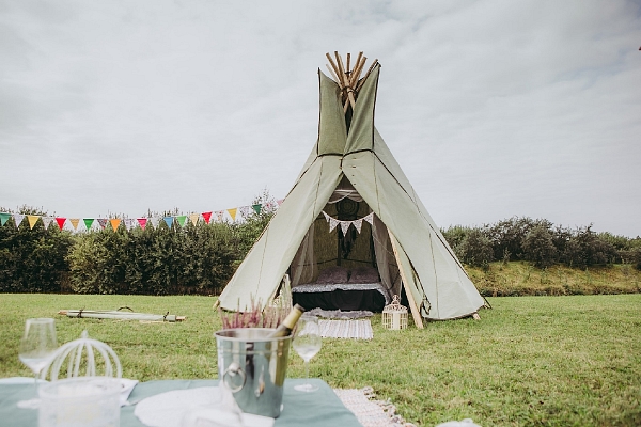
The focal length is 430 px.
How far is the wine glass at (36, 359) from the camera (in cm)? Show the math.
Edge pixels: (41, 318), (31, 408)
Real size ≈ 22.7 cm
Apparent size = √((41 - 31)² + (408 - 318)²) = 91 px
Distance = focal length · real size / apparent size = 430 · 22.7 / 91 = 107.3 cm
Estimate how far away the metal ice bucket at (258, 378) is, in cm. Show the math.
Edge pixels: (252, 327), (252, 414)
Real size ≈ 20.3 cm
Apparent size = 414 - 327 = 87 px
Distance = focal length · real size / apparent size = 430 · 20.3 / 87 = 100.3 cm
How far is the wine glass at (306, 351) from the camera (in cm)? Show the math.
Edge pixels: (310, 315), (302, 391)
Real size ≈ 25.3 cm
Apparent size = √((310 - 302)² + (391 - 315)²) = 76 px
Distance = focal length · real size / apparent size = 430 · 25.3 / 76 = 143.1 cm
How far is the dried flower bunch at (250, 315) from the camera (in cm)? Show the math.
Edge pixels: (217, 311), (290, 309)
Real size ≈ 20.2 cm
Apparent size = √((290 - 217)² + (311 - 309)²) = 73 px
Distance = focal length · real size / apparent size = 430 · 20.2 / 73 = 119.0 cm
